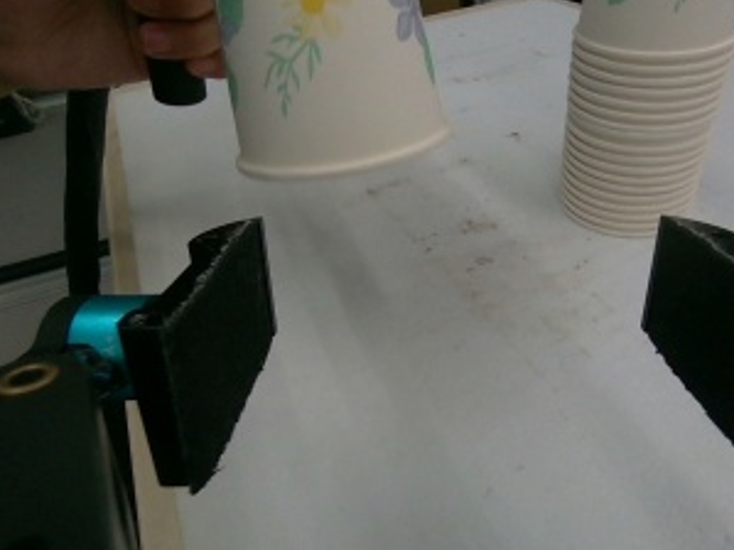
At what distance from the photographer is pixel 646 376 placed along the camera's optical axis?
202 millimetres

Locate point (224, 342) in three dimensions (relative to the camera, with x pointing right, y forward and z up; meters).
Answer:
(-0.023, 0.092, -0.011)

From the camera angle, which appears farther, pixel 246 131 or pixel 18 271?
pixel 18 271

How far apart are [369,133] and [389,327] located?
0.385 ft

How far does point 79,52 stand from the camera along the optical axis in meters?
0.246

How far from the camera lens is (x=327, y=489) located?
0.187 metres

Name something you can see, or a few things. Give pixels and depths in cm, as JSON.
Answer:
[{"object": "held cup", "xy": [327, 69], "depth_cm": 14.0}]

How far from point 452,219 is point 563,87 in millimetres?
212

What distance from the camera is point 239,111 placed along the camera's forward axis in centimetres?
15.9

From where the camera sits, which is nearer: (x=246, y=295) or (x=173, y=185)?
(x=246, y=295)

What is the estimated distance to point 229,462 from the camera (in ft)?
0.664

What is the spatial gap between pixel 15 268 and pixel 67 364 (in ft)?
5.255

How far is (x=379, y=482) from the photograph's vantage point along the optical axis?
0.186 metres

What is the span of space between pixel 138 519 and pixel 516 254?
20.0 cm

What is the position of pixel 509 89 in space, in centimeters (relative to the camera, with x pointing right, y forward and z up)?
(11.9, 43.7, 15.5)

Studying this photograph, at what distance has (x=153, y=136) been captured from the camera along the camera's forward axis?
1.467ft

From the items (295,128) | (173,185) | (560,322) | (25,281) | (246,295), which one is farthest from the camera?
(25,281)

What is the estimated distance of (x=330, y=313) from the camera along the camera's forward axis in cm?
25.7
